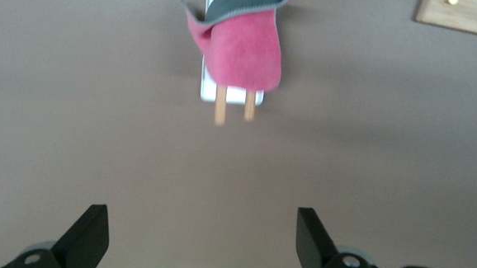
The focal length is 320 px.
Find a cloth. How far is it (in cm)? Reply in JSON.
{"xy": [236, 35], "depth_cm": 39.3}
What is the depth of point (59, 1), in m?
0.518
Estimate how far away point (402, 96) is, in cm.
53.6
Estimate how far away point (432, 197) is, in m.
0.580
